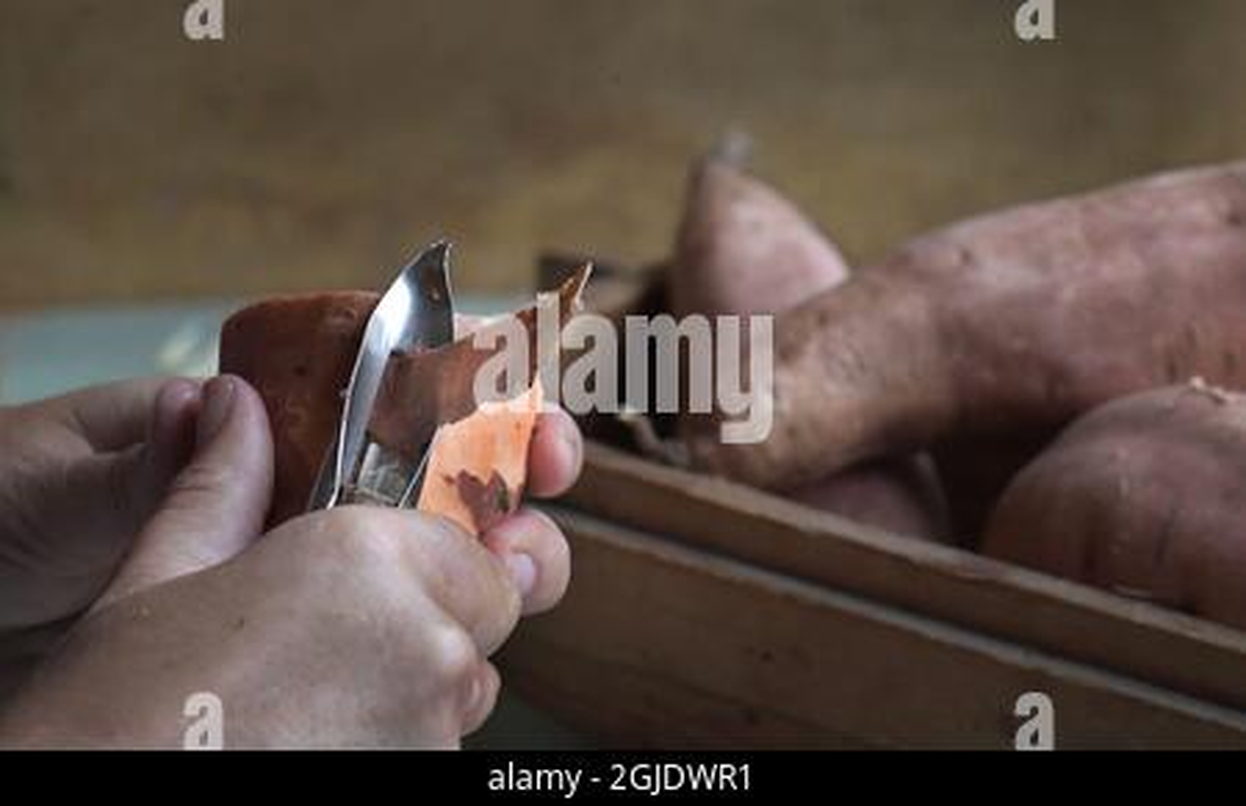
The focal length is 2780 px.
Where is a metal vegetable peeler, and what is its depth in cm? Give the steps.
Position in the image: (383, 339)
Edges: (350, 502), (433, 245)
Apparent size = √((433 − 350)² + (502 − 245)²) = 270 px
Physical size ≈ 6.8 cm
Distance = focal length × physical size / apparent size = 2780 × 6.8 / 270 = 70.0 cm
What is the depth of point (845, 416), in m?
0.98
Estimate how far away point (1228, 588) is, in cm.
85.5
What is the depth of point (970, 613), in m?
0.86
